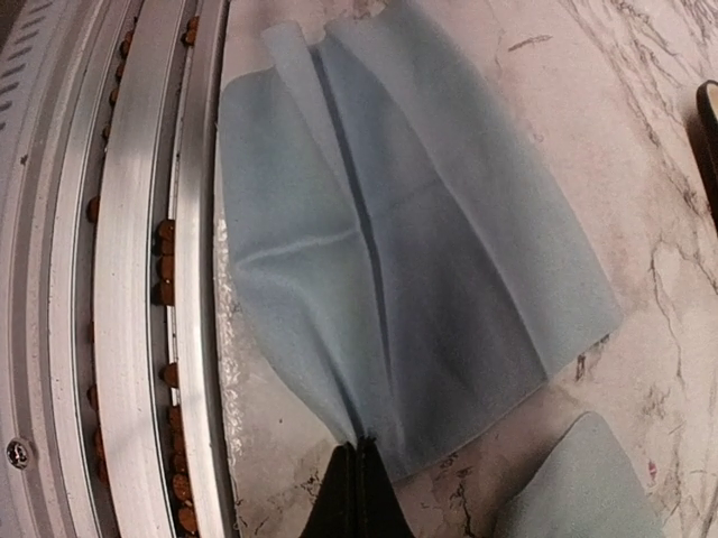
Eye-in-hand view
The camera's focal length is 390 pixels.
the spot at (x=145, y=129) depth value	11.6 centimetres.
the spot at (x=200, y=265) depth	10.7 centimetres.
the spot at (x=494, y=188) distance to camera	11.3 centimetres.
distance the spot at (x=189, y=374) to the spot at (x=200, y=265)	3.2 centimetres.
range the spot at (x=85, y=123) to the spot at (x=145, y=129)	2.9 centimetres.
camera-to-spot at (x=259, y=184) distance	10.9 centimetres.
